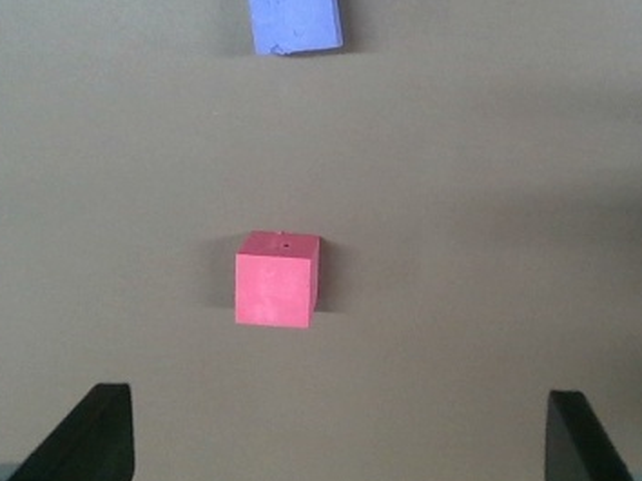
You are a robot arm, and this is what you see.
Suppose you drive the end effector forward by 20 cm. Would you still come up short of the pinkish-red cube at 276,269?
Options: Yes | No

Yes

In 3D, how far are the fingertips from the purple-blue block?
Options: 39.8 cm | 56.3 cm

39.8 cm

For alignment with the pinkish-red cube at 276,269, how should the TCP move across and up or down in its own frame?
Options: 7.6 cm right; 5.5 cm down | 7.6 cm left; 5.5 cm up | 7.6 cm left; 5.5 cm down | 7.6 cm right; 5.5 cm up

7.6 cm left; 5.5 cm down

